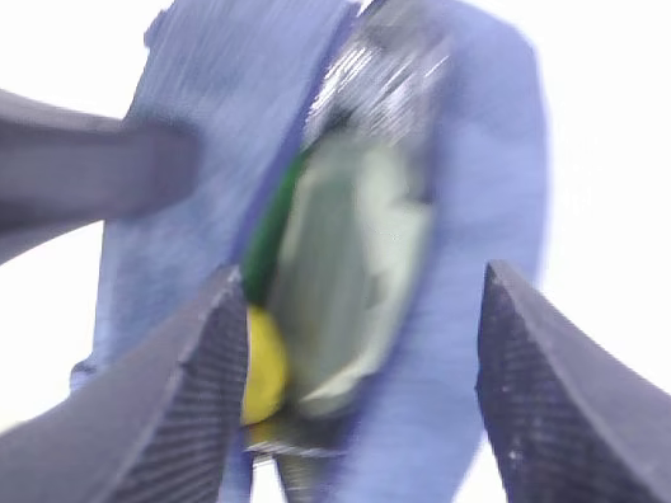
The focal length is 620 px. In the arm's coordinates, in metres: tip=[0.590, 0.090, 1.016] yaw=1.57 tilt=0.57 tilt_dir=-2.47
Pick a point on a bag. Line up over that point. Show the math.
Bag: pixel (477, 147)
Spot straight below the gripper: (403, 280)
Gap right in the picture ≈ 0.018 m
Gap up in the picture ≈ 0.031 m
Picture right, in the arm's axes = (cos(yaw), sin(yaw)) = (cos(1.57), sin(1.57)) = (0.001, 1.000)
Picture up, in the arm's axes = (-sin(yaw), cos(yaw)) = (-1.000, 0.001)
Move = gap right × picture right + gap up × picture up = 0.018 × (0.001, 1.000) + 0.031 × (-1.000, 0.001) = (-0.031, 0.018) m
Goal = tip + move = (0.590, 0.090) + (-0.031, 0.018) = (0.559, 0.108) m
Distance to move = √((-0.031)² + 0.018²) = 0.036 m
Lined up already (within 0.02 m)? 0.036 ≥ 0.02, so no
